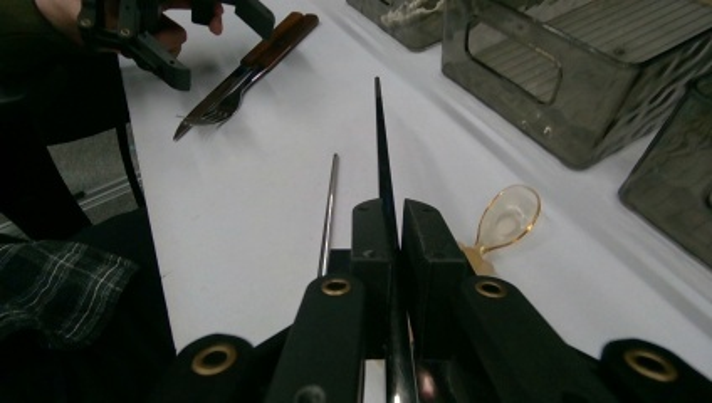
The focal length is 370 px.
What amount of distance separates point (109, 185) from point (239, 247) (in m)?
1.24

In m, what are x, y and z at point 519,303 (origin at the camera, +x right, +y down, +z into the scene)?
(0.030, 0.018, 0.065)

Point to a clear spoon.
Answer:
(506, 220)

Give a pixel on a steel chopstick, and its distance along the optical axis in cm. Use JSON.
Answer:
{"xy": [331, 209], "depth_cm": 24.2}

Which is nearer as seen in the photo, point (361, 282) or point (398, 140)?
point (361, 282)

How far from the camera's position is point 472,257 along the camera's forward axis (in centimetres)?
19.6

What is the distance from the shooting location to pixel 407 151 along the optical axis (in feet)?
0.87

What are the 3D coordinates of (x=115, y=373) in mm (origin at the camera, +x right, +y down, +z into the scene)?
(-182, 130, 274)

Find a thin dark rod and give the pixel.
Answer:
[382,151]

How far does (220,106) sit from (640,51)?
14.07 inches

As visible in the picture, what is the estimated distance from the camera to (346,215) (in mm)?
237

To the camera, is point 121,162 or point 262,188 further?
point 121,162

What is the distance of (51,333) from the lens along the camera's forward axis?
266mm

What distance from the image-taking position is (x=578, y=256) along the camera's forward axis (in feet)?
0.65

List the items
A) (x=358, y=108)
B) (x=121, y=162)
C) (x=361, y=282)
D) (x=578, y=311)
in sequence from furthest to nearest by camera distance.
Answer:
(x=121, y=162) > (x=358, y=108) > (x=578, y=311) > (x=361, y=282)

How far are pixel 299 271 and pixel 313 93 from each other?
0.573ft

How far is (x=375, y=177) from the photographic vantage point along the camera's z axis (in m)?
0.25

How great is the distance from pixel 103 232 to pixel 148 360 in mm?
142

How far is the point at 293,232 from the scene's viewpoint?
23.5 centimetres

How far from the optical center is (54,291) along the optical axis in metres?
0.29
